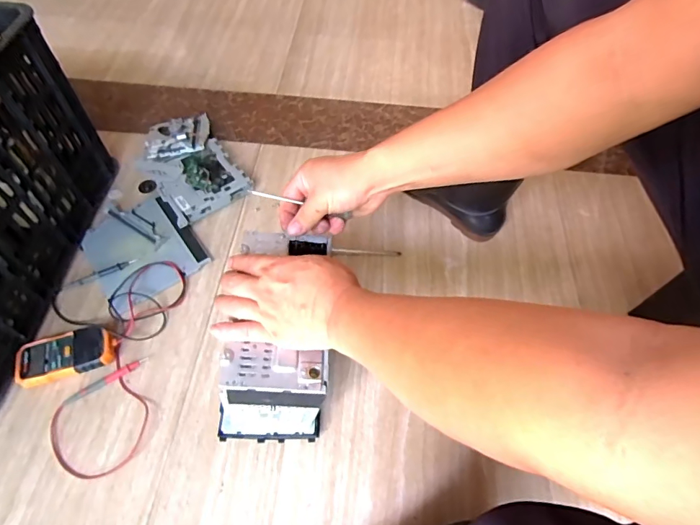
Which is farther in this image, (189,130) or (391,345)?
(189,130)

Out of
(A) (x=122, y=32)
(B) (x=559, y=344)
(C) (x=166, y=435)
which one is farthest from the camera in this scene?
(A) (x=122, y=32)

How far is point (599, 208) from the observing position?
0.762m

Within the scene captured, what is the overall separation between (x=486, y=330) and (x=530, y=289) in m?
0.524

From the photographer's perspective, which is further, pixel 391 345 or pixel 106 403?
pixel 106 403

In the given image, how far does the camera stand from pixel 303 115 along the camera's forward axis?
90.4 cm

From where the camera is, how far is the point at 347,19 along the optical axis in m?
1.129

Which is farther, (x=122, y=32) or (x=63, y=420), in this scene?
(x=122, y=32)

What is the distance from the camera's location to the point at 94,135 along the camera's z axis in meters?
0.736

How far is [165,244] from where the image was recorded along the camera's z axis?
27.80 inches

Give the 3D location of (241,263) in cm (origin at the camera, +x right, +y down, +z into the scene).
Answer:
(-11.1, 0.1, 44.2)

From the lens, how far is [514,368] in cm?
17.8

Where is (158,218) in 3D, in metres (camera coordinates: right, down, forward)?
(-0.320, -0.074, 0.726)

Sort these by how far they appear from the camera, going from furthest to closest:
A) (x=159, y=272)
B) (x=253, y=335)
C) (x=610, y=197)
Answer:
(x=610, y=197) > (x=159, y=272) > (x=253, y=335)

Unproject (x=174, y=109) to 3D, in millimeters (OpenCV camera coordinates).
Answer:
(-365, -316, 900)

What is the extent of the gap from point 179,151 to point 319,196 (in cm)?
45.8

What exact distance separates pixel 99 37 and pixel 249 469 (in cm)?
108.9

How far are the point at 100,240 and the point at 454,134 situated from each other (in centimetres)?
61.2

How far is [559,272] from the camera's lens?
70.1 centimetres

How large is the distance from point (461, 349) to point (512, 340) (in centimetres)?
2.7

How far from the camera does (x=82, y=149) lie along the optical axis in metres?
0.730

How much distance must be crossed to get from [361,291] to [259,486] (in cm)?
33.4

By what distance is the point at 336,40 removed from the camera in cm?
107.2
